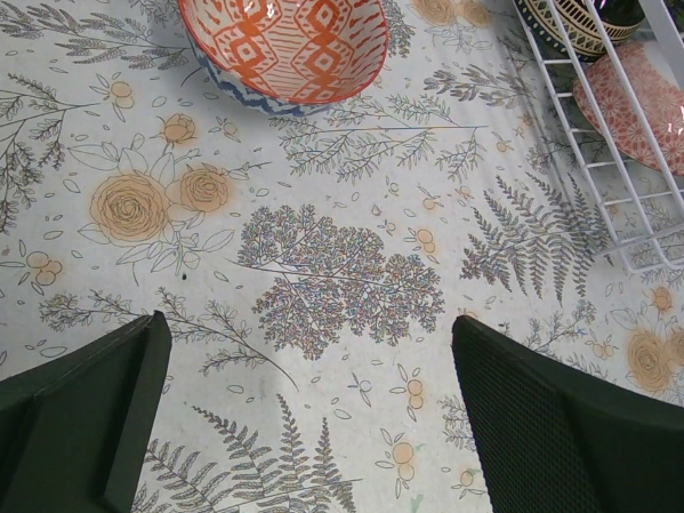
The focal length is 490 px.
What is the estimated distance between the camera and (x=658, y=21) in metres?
0.289

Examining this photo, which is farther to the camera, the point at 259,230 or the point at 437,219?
the point at 437,219

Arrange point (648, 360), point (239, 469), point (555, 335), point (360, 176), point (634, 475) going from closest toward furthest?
1. point (634, 475)
2. point (239, 469)
3. point (360, 176)
4. point (555, 335)
5. point (648, 360)

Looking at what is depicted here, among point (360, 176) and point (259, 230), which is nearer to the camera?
point (259, 230)

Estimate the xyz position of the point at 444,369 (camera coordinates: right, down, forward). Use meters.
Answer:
(0.061, 0.068, 0.297)

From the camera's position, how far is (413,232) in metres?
0.319

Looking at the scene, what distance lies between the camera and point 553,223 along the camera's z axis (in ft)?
1.216

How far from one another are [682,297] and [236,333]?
0.356 meters

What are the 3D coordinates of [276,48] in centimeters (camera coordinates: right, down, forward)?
(-4.1, -13.1, 30.8)

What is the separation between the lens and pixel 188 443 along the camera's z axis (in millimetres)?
231

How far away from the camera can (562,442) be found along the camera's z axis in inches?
3.34

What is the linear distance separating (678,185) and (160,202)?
436 millimetres

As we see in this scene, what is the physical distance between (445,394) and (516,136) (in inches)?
8.23

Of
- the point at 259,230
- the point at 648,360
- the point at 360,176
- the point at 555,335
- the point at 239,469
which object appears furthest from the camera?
the point at 648,360

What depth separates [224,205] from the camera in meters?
0.274

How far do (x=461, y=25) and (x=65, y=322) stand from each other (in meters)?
0.358

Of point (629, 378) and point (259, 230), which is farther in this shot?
point (629, 378)

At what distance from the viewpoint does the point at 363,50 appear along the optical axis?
0.956ft

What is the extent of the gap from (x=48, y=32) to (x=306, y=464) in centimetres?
27.4

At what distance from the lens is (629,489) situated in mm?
67

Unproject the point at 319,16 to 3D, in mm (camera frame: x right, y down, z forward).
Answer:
(-15, -151, 309)

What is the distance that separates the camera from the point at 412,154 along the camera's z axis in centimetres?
33.8

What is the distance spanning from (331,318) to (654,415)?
8.35 inches
